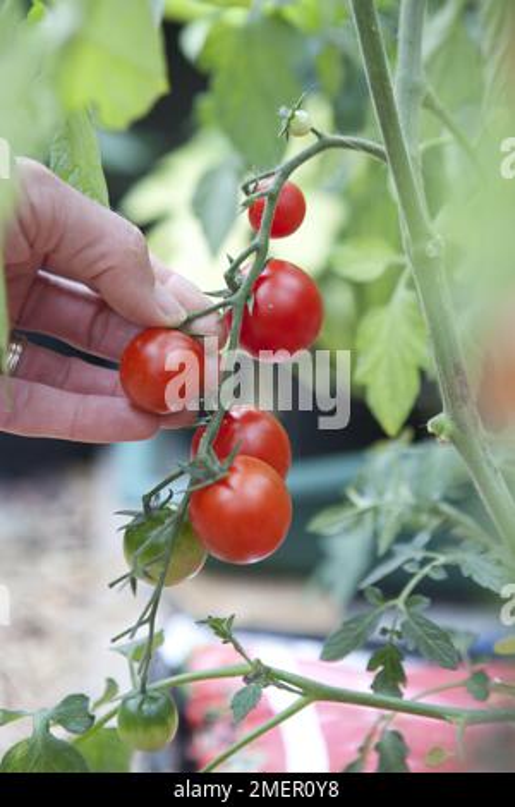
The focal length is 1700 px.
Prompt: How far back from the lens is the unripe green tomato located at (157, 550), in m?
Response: 0.487 meters

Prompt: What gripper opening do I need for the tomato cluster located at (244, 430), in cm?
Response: 4.8 centimeters

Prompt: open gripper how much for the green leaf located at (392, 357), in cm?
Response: 2.6 centimeters

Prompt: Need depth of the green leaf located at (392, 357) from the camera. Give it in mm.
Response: 635 millimeters

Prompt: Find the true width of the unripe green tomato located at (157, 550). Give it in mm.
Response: 24 millimeters

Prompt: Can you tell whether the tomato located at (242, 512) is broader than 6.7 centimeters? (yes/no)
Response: no

